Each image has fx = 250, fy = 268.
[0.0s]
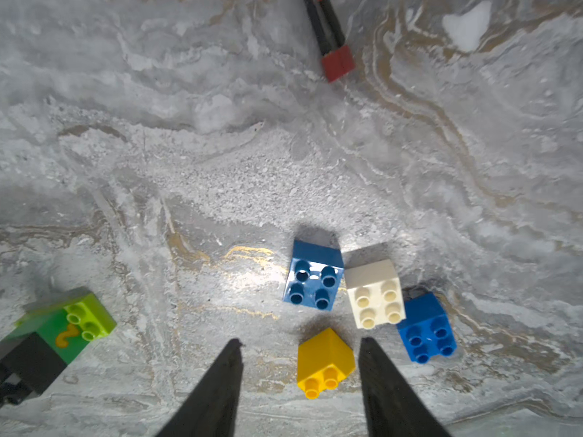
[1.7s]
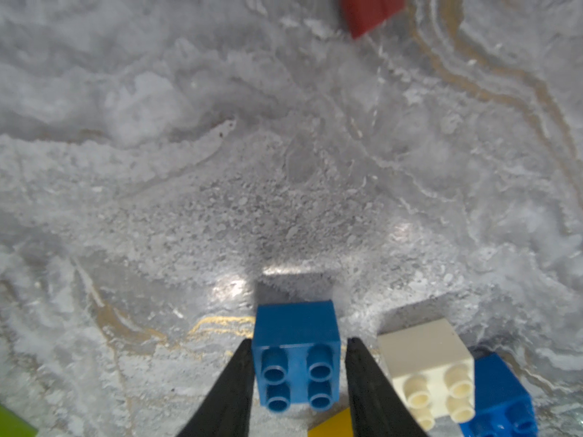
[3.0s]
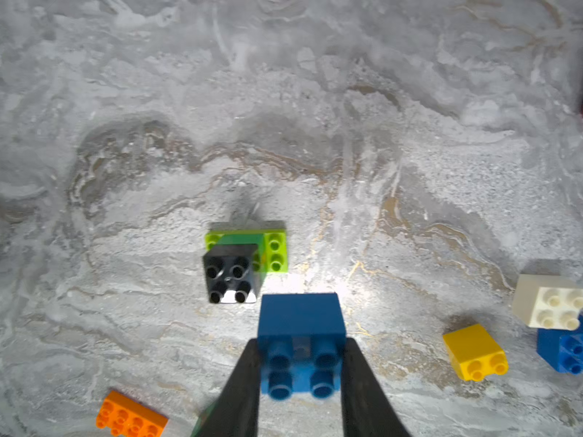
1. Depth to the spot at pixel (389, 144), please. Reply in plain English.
The camera sees the spot at pixel (389, 144) at a depth of 17.2cm.
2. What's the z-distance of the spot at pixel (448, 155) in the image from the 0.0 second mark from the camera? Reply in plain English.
The spot at pixel (448, 155) in the image from the 0.0 second mark appears at a camera distance of 13.4cm.
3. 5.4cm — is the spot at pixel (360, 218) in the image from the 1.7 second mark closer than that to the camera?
no
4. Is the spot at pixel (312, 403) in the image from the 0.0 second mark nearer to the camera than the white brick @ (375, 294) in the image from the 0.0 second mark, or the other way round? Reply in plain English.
For the white brick @ (375, 294) in the image from the 0.0 second mark versus the spot at pixel (312, 403) in the image from the 0.0 second mark, closer to the camera is the white brick @ (375, 294) in the image from the 0.0 second mark.
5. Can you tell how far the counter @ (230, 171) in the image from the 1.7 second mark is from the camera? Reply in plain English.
The range from the camera to the counter @ (230, 171) in the image from the 1.7 second mark is 8.2cm.
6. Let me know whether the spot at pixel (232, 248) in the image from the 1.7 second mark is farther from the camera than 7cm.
yes
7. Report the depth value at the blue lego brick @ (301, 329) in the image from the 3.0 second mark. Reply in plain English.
From the lens, the blue lego brick @ (301, 329) in the image from the 3.0 second mark is about 8.8cm away.
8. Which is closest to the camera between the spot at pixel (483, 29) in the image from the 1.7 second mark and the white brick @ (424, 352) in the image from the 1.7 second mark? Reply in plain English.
Out of the spot at pixel (483, 29) in the image from the 1.7 second mark and the white brick @ (424, 352) in the image from the 1.7 second mark, closest to the camera is the spot at pixel (483, 29) in the image from the 1.7 second mark.
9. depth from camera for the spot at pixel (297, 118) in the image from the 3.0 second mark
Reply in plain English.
The spot at pixel (297, 118) in the image from the 3.0 second mark is at a depth of 17.5cm.
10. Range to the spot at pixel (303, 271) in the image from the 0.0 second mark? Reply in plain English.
From the lens, the spot at pixel (303, 271) in the image from the 0.0 second mark is about 14.7cm away.
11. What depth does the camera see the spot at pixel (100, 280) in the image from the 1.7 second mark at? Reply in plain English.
The depth of the spot at pixel (100, 280) in the image from the 1.7 second mark is 10.0cm.
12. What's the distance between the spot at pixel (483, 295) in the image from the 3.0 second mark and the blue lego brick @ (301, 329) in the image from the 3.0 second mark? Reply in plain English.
Taking depth into account, the spot at pixel (483, 295) in the image from the 3.0 second mark and the blue lego brick @ (301, 329) in the image from the 3.0 second mark are 18.7cm apart.
